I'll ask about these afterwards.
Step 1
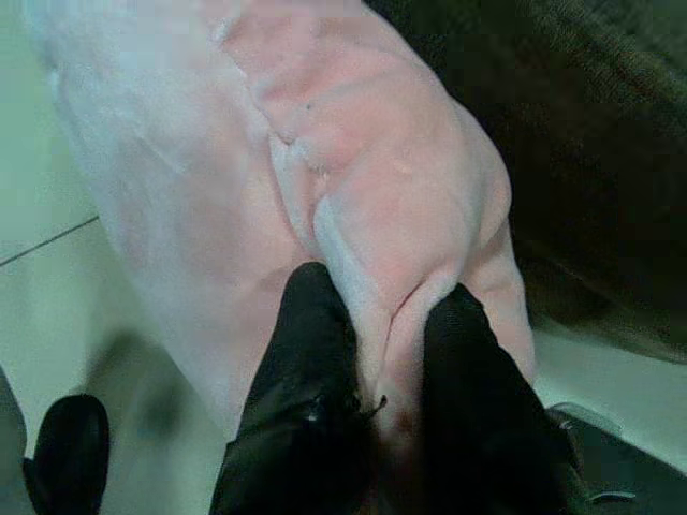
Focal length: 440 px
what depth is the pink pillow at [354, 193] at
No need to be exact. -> Around 87 millimetres.
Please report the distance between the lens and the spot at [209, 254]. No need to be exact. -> Around 119 millimetres.
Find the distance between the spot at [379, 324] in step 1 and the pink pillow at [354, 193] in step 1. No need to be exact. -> Around 29 millimetres.
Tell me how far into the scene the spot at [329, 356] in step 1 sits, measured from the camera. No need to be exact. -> Around 63 millimetres.
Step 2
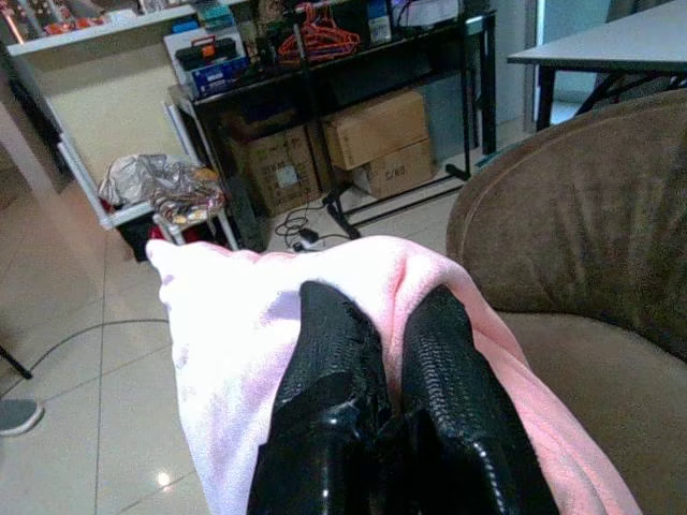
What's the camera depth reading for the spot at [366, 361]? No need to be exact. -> Around 67 millimetres.
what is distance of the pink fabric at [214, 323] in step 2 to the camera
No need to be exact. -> Around 141 millimetres.
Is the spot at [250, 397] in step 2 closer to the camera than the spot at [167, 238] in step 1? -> Yes.
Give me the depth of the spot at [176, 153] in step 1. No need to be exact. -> Around 127 millimetres.
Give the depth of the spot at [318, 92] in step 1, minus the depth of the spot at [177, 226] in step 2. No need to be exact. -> -1706 millimetres.
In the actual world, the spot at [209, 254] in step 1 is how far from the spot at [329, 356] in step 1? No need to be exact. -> Around 67 millimetres.
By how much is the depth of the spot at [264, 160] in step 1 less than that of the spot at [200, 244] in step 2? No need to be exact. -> 96 millimetres.
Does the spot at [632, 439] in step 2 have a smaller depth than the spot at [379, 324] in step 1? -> No.
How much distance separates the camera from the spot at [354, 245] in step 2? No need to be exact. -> Around 100 millimetres.
